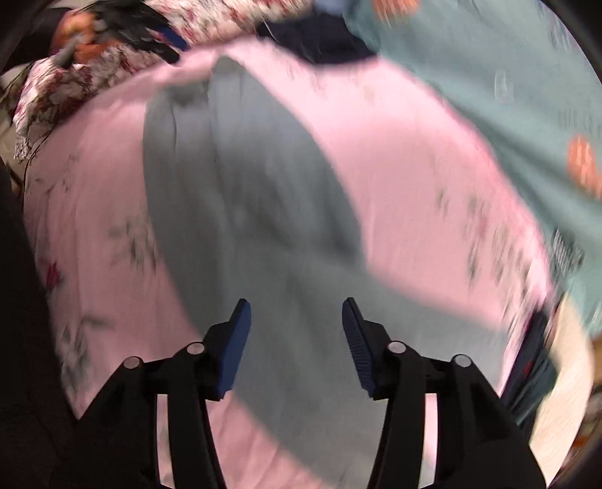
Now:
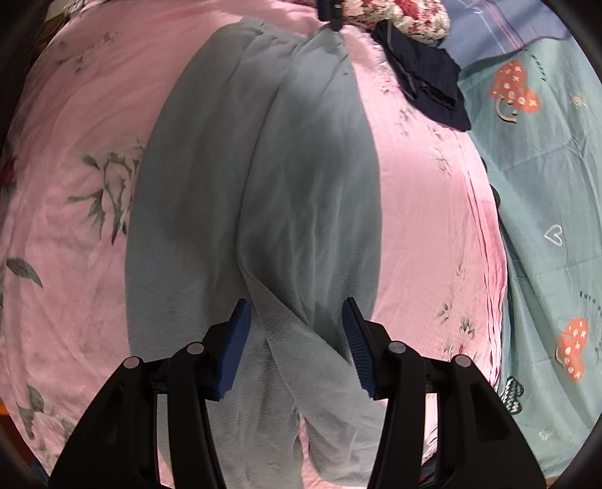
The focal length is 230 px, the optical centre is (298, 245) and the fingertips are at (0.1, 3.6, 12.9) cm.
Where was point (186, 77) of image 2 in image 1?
[147, 152]
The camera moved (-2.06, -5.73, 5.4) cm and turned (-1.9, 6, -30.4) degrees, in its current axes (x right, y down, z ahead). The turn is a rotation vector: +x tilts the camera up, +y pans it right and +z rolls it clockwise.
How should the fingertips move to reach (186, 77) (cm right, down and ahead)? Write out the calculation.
Match in image 1: (147, 152)
Lens distortion: too large to triangulate
Estimated depth: about 16.2 cm
Right of the camera: about -11.0 cm
Down from the camera: about -16.6 cm
From the fingertips = (right, down, depth) - fingertips = (-11.0, -16.6, 16.2) - (0.1, 3.6, 12.9) = (-11.1, -20.2, 3.3) cm
Would the fingertips close on that exact spot? no
